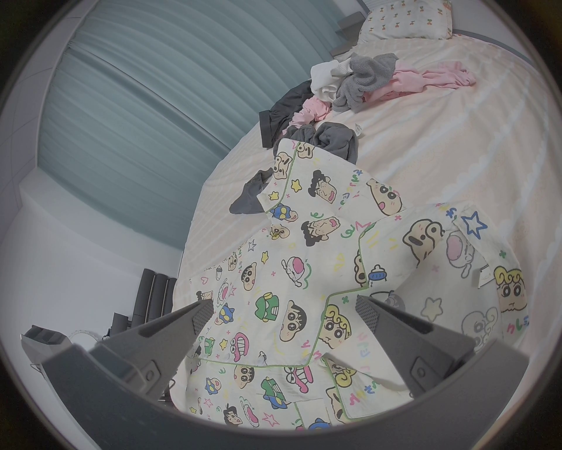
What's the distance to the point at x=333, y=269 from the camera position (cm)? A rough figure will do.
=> 18 cm.
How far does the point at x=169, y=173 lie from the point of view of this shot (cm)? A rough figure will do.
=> 129 cm.
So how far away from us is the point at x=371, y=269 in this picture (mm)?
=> 141 mm.
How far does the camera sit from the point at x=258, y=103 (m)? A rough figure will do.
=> 1.07 m.
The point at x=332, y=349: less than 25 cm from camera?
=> Yes.
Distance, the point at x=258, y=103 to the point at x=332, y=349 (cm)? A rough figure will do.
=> 151 cm.
